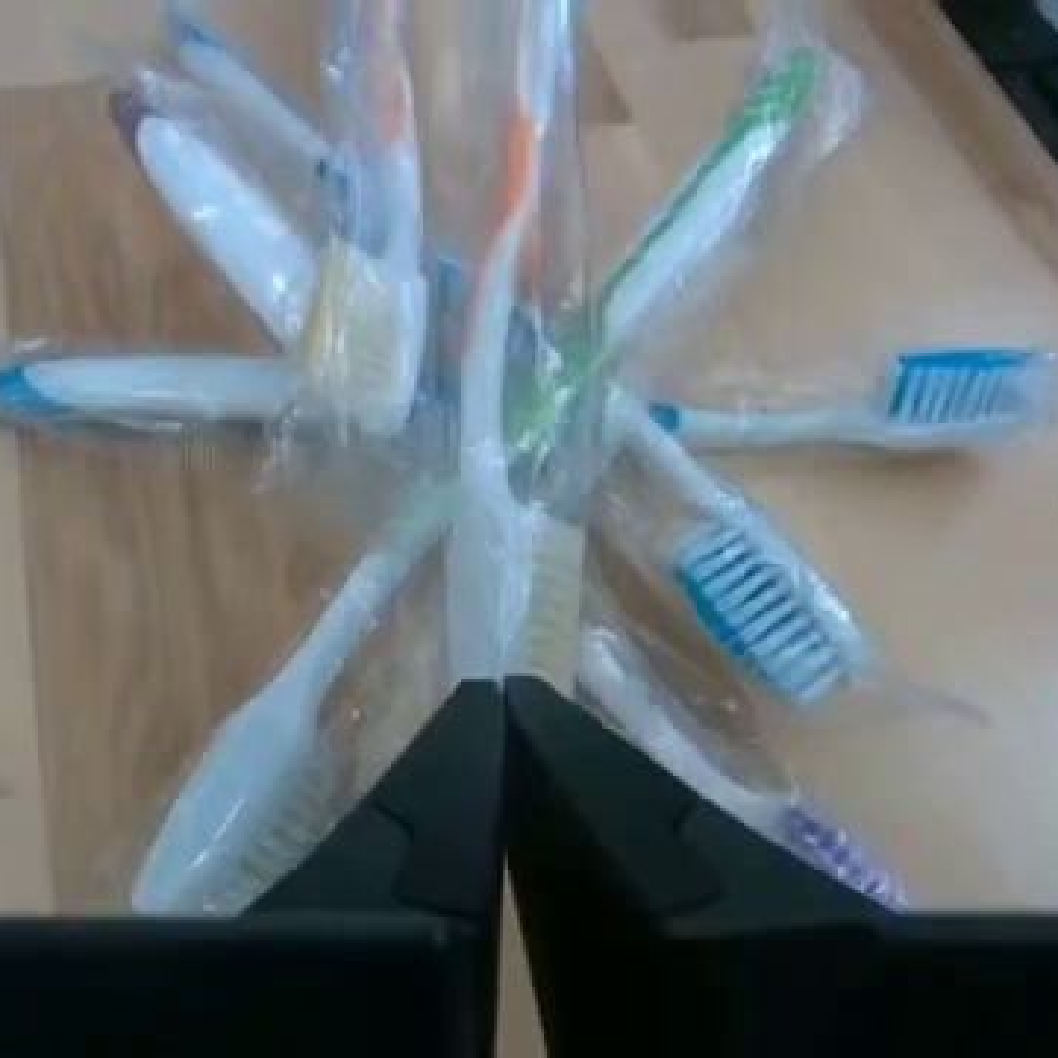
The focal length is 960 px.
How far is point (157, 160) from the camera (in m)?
0.159
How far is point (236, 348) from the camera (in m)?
0.171
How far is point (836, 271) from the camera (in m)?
0.195
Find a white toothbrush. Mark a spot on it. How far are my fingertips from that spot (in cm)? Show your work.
Where the fingertips would meet: pixel (508, 705), depth: about 11.0 cm
White toothbrush: pixel (227, 216), depth: about 15.6 cm
Ahead = object depth - fingertip depth = 15.6 - 11.0 = 4.6 cm
Right of the fingertips: about -4.2 cm
Down from the fingertips: about -7.2 cm
Total distance = sqrt(ahead^2 + right^2 + down^2) = sqrt(4.6^2 + (-4.2)^2 + (-7.2)^2) = 9.5 cm
